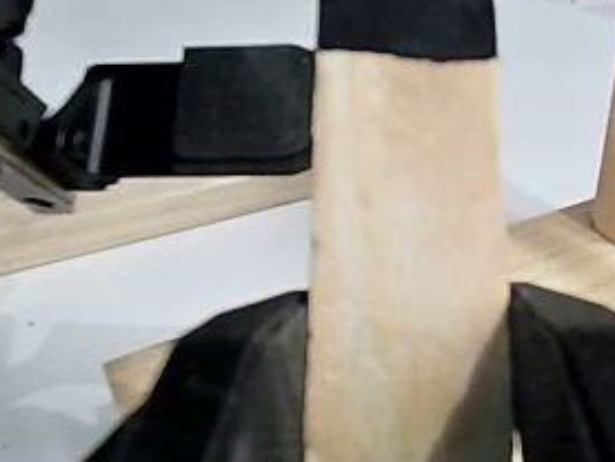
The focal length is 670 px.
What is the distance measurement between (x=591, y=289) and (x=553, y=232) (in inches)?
1.34

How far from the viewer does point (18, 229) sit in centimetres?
26.3

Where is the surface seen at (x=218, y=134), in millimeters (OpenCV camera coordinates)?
(-19, -21, 152)

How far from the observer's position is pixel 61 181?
0.16m

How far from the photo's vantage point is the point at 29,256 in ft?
0.88

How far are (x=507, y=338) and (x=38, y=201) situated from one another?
12.1cm

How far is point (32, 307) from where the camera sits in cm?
25.3

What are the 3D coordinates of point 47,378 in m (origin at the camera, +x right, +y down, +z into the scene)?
(-0.082, 0.047, 0.222)

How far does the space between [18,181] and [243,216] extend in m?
0.15

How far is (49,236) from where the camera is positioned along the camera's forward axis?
0.881ft

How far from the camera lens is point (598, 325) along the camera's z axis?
0.07 meters

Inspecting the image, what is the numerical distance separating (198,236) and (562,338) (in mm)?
229

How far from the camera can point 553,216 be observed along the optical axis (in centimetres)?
24.5

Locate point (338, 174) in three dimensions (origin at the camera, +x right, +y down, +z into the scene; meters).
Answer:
(0.004, -0.008, 0.093)

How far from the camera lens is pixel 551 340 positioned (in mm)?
73

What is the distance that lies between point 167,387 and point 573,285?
17.3cm

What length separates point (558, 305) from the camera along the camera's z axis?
0.08m

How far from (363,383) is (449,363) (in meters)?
0.01
